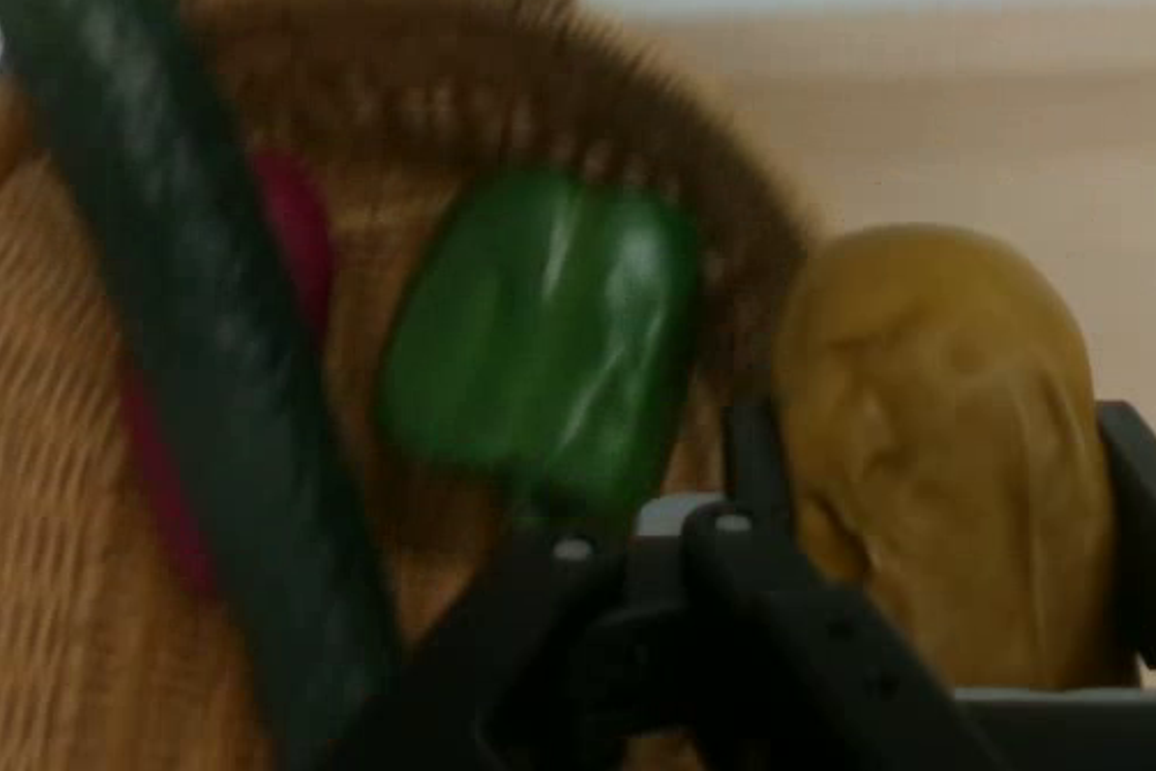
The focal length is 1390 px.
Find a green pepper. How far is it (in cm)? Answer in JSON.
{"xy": [545, 338], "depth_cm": 30.5}
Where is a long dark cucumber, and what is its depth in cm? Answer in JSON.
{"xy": [181, 289], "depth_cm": 29.3}
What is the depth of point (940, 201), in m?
0.372
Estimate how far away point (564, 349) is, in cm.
30.4
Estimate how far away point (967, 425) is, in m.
0.158
